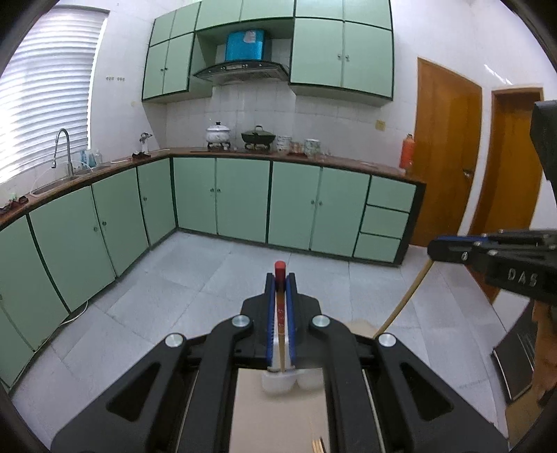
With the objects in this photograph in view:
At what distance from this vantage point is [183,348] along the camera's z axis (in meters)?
0.062

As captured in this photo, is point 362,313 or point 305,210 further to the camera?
point 305,210

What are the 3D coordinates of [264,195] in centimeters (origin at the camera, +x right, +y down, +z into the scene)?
(-12.0, -25.1, 164.8)

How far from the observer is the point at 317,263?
1699 millimetres

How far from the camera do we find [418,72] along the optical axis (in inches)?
52.45

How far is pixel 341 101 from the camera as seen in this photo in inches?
66.25

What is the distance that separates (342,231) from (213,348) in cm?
164.8

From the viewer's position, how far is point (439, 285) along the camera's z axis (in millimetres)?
1439

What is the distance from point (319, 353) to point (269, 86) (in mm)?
2203

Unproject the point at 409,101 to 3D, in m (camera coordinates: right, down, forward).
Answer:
(1.239, -1.212, 1.502)

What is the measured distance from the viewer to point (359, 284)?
148.5 cm

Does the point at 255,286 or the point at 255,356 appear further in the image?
the point at 255,286

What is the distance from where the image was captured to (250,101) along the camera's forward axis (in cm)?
185.0

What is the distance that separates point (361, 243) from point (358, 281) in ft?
1.024

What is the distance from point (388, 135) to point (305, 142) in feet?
2.916

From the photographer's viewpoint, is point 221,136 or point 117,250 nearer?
point 117,250

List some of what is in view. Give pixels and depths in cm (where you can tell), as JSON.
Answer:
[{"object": "plain wooden chopstick", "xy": [405, 299]}, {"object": "wooden door", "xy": [446, 149], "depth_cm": 158.8}, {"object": "tan tabletop", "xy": [264, 418]}, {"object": "white holder", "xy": [279, 383], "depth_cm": 32.3}]

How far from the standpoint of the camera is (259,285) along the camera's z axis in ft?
4.639
